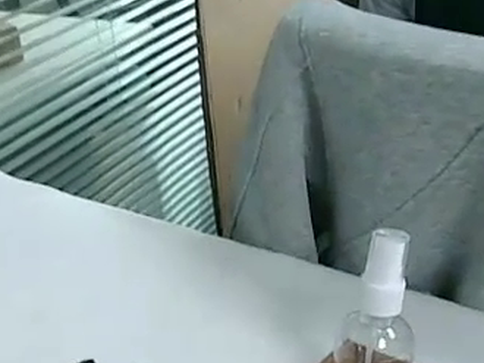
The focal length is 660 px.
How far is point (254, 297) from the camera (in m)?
0.513
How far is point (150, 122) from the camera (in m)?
1.071
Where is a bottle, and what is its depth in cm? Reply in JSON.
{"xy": [373, 356], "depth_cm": 34.3}
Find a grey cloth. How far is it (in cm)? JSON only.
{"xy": [458, 140], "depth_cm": 39.7}
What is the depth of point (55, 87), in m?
0.908
